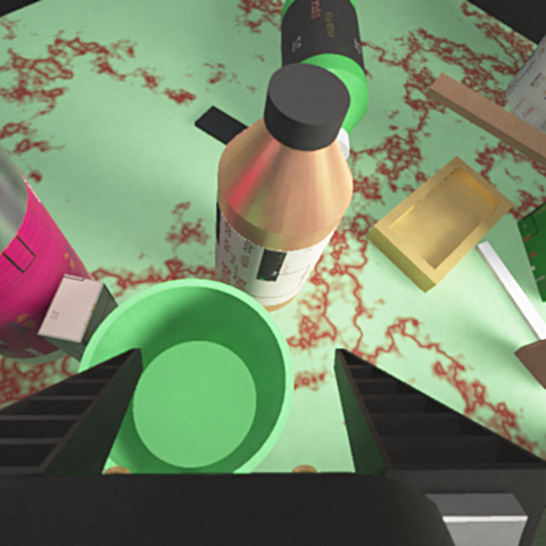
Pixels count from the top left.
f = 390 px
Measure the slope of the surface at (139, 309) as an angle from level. about 89 degrees
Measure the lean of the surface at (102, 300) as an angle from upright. about 1 degree
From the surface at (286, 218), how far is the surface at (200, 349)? about 12 centimeters
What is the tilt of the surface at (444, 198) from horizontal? about 0 degrees
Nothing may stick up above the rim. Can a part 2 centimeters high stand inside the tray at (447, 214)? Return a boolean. false
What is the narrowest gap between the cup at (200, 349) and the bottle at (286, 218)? about 2 centimeters
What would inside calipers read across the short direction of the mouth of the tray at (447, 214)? about 4 centimeters
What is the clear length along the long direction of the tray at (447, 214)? about 10 centimeters
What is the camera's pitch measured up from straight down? about 26 degrees
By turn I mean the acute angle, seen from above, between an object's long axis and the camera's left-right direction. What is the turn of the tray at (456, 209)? about 43 degrees
